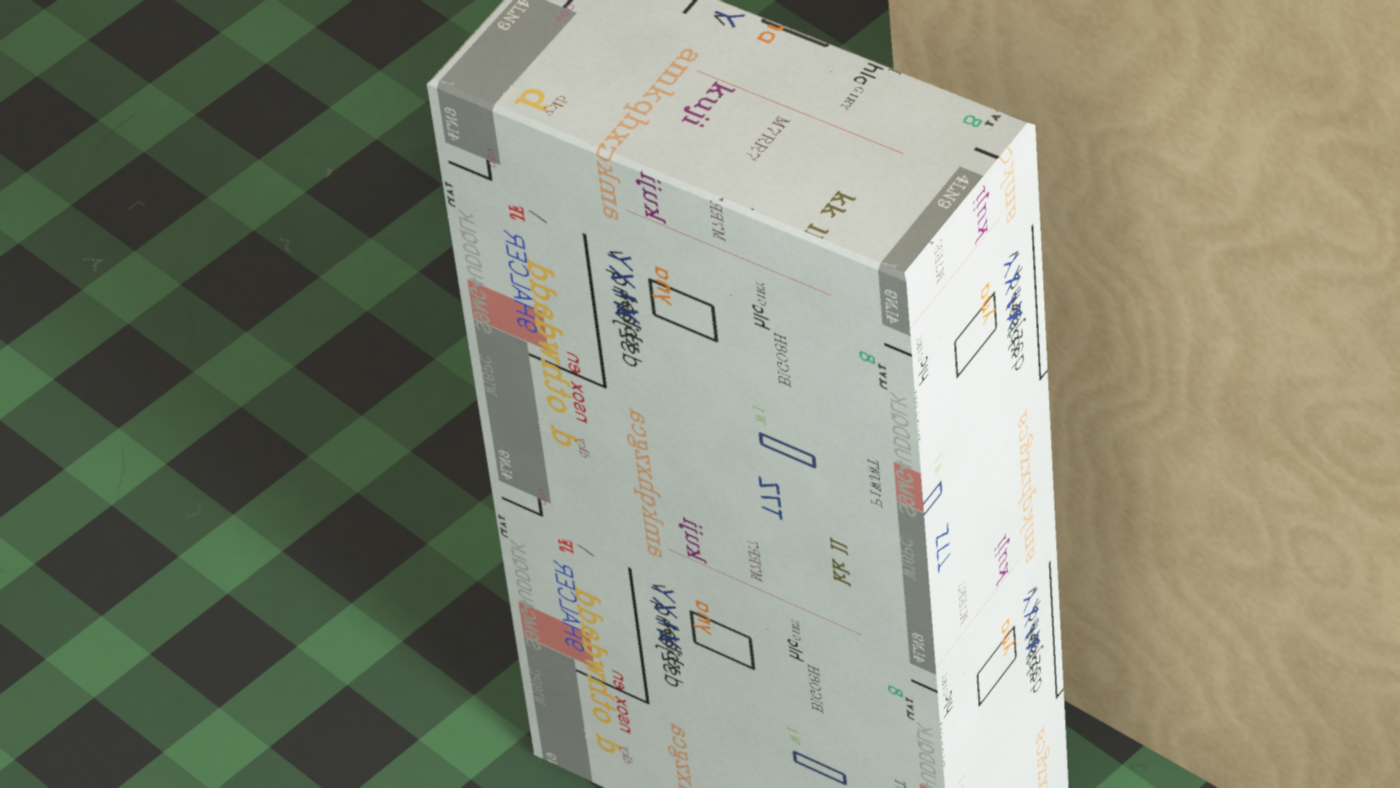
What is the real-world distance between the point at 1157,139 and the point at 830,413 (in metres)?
0.07

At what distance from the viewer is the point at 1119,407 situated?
925 mm

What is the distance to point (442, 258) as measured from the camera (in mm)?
1078

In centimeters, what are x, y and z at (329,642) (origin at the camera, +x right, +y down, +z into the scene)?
(-6.6, 4.4, 101.7)

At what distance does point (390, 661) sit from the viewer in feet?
3.32

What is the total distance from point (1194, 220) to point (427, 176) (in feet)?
0.82

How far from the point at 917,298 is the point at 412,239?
25.4 centimetres

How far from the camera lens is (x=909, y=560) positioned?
888 millimetres

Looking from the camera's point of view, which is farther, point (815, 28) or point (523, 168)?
point (815, 28)

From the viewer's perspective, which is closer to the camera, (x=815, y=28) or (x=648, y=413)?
(x=648, y=413)

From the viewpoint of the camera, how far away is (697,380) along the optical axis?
88.7cm

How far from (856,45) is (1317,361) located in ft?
0.80

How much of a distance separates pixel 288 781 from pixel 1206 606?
16.6cm

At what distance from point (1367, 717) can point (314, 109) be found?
0.898 ft

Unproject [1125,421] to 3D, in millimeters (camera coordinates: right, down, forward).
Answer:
(69, 4, 927)

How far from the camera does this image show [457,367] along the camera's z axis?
1.06 meters

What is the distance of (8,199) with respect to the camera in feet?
3.60

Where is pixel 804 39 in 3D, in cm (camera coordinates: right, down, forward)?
(1.6, -5.4, 87.3)

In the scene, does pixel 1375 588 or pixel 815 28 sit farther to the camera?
pixel 815 28

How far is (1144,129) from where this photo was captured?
2.861 ft

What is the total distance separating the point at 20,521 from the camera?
1042mm
